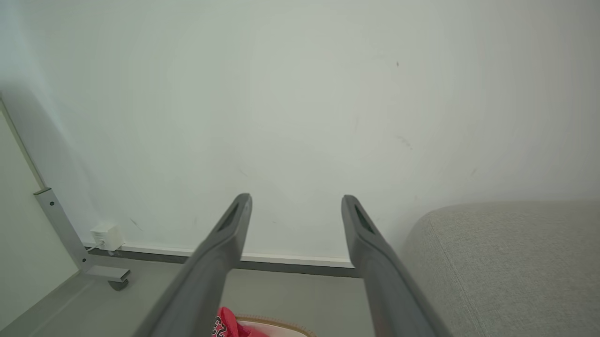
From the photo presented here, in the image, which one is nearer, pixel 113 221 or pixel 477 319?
pixel 477 319

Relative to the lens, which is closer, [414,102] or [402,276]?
[402,276]

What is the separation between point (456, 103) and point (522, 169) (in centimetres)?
22.2

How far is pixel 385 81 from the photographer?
1.586 feet

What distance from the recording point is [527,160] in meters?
0.485

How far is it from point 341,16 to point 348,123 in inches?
8.48

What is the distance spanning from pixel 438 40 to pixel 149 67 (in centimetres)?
67.4

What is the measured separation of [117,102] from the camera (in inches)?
25.20

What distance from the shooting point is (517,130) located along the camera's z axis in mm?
466

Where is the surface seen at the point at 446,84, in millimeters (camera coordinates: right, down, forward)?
(306, -213, 460)

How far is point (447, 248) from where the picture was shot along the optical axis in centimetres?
35.2

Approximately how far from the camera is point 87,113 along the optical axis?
26.80 inches

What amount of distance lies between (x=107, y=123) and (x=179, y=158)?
0.254 metres

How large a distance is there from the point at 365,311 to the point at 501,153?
511 mm

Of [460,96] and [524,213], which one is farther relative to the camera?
[460,96]

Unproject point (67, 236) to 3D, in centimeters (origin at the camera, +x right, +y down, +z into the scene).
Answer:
(-75.2, 16.2, 71.4)

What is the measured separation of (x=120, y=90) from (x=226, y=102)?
0.323 meters

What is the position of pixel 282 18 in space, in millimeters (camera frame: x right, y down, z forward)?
(-34, -356, 473)

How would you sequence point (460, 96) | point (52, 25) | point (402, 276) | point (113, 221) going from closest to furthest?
point (402, 276) < point (460, 96) < point (52, 25) < point (113, 221)

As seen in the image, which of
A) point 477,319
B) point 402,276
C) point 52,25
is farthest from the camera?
point 52,25

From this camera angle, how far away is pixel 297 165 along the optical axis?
0.609m

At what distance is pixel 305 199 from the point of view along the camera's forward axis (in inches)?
25.46

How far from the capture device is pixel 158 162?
69.8cm
